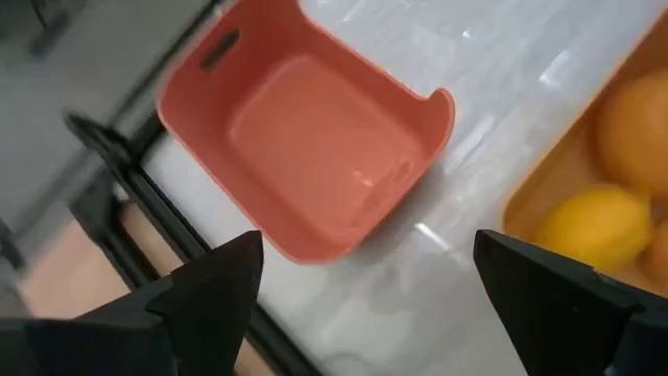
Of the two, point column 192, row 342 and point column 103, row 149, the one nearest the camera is point column 192, row 342.
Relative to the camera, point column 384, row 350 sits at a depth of 26.5 centimetres.
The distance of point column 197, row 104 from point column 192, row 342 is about 27.2 centimetres.
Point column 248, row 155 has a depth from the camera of 32.8 centimetres.
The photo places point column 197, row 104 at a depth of 29.9 centimetres.
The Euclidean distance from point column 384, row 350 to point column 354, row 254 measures 7.8 centimetres.
